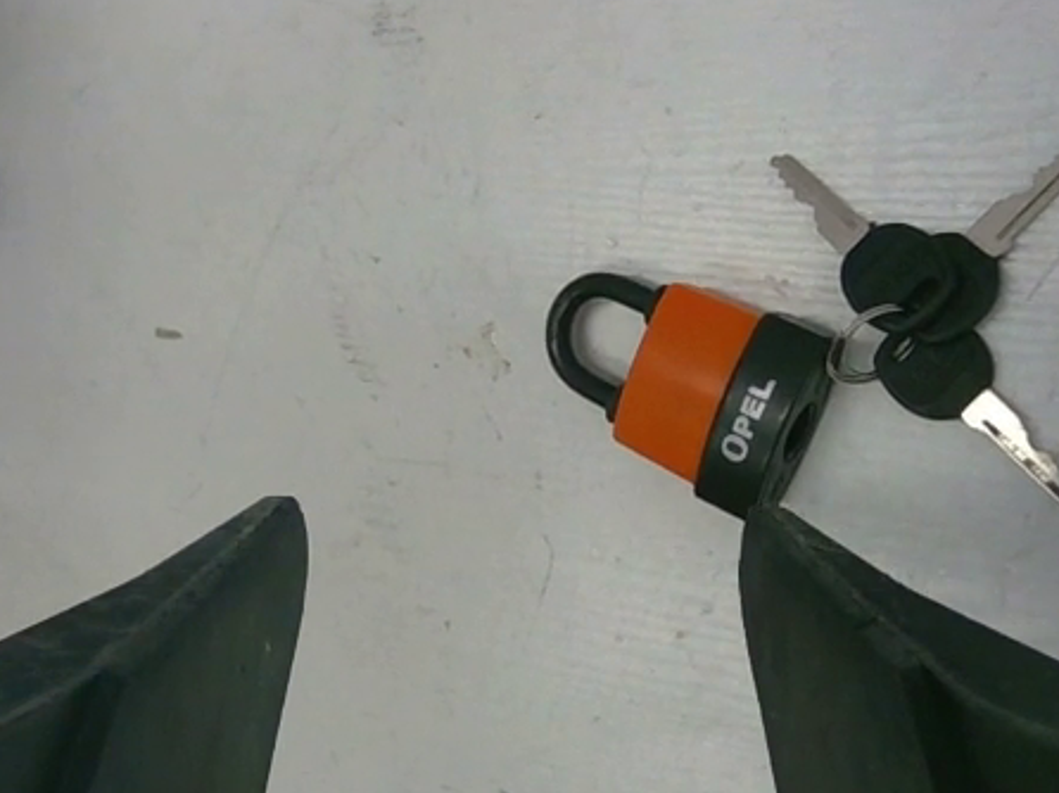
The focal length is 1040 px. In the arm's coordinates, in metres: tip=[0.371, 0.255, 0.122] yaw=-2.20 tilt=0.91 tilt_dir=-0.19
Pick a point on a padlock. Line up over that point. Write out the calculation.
Padlock: at (713, 409)
Going straight down, the gripper lands at: (725, 453)
Error right in the picture ≈ -0.004 m
Error up in the picture ≈ 0.009 m
Picture right, in the arm's axes = (cos(yaw), sin(yaw)) = (cos(-2.20), sin(-2.20)) = (-0.589, -0.808)
Picture up, in the arm's axes = (-sin(yaw), cos(yaw)) = (0.808, -0.589)
Move = error right × picture right + error up × picture up = -0.004 × (-0.589, -0.808) + 0.009 × (0.808, -0.589) = (0.010, -0.002) m
New position = tip + move = (0.371, 0.255) + (0.010, -0.002) = (0.381, 0.253) m
Length of the move = √(0.010² + (-0.002)²) = 0.010 m
Lined up already (within 0.02 m)? 0.010 < 0.02, so yes
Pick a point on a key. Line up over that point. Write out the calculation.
Key: at (936, 376)
Going straight down, the gripper lands at: (725, 453)
Error right in the picture ≈ 0.042 m
Error up in the picture ≈ 0.017 m
Picture right, in the arm's axes = (cos(yaw), sin(yaw)) = (cos(-2.20), sin(-2.20)) = (-0.589, -0.808)
Picture up, in the arm's axes = (-sin(yaw), cos(yaw)) = (0.808, -0.589)
Move = error right × picture right + error up × picture up = 0.042 × (-0.589, -0.808) + 0.017 × (0.808, -0.589) = (-0.011, -0.044) m
New position = tip + move = (0.371, 0.255) + (-0.011, -0.044) = (0.360, 0.211) m
Length of the move = √((-0.011)² + (-0.044)²) = 0.045 m
Lined up already (within 0.02 m)? 0.045 ≥ 0.02, so no
